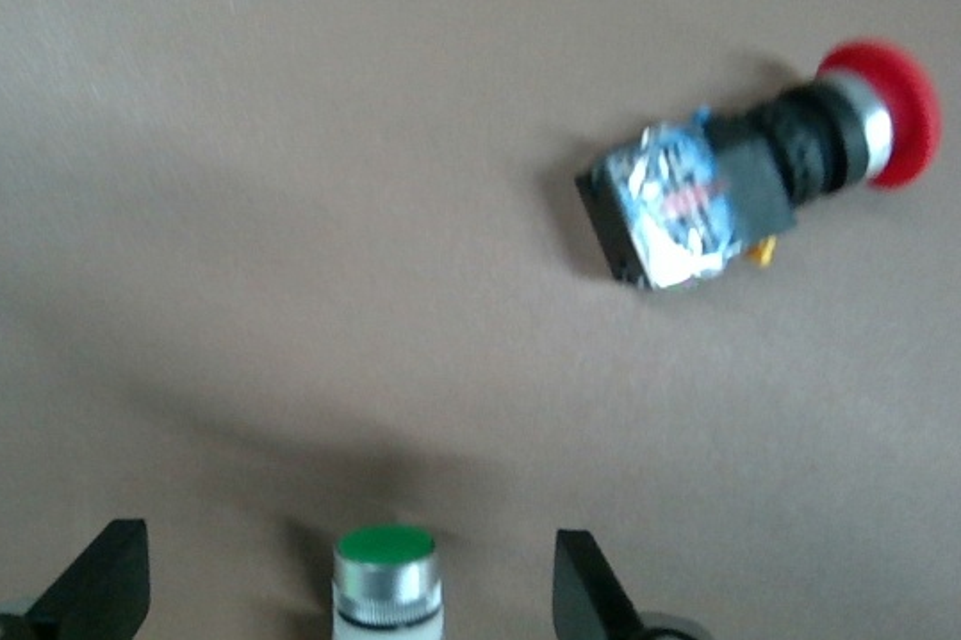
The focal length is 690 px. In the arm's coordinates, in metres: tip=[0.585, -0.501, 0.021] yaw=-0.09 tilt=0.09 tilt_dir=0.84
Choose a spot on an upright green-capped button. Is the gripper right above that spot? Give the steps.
Upright green-capped button: at (386, 614)
Going straight down, the gripper lands at: (352, 568)
Offset right in the picture: about 0.008 m
Offset up in the picture: about -0.009 m
Picture right, in the arm's axes = (cos(yaw), sin(yaw)) = (cos(-0.09), sin(-0.09)) = (0.996, -0.090)
Picture up, in the arm's axes = (-sin(yaw), cos(yaw)) = (0.090, 0.996)
Move = offset right * picture right + offset up * picture up = 0.008 * (0.996, -0.090) + (-0.009) * (0.090, 0.996) = (0.007, -0.010) m
Goal = tip + move = (0.585, -0.501) + (0.007, -0.010) = (0.592, -0.511) m
Distance to move = sqrt(0.007^2 + (-0.010)^2) = 0.012 m
Lined up (within 0.02 m)? 0.012 < 0.02, so yes
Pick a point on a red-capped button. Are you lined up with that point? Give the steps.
Red-capped button: at (756, 198)
Going straight down, the gripper lands at: (352, 568)
Offset right in the picture: about 0.099 m
Offset up in the picture: about 0.087 m
Picture right, in the arm's axes = (cos(yaw), sin(yaw)) = (cos(-0.09), sin(-0.09)) = (0.996, -0.090)
Picture up, in the arm's axes = (-sin(yaw), cos(yaw)) = (0.090, 0.996)
Move = offset right * picture right + offset up * picture up = 0.099 * (0.996, -0.090) + 0.087 * (0.090, 0.996) = (0.106, 0.078) m
Goal = tip + move = (0.585, -0.501) + (0.106, 0.078) = (0.691, -0.423) m
Distance to move = sqrt(0.106^2 + 0.078^2) = 0.132 m
Lined up (within 0.02 m)? 0.132 >= 0.02, so no
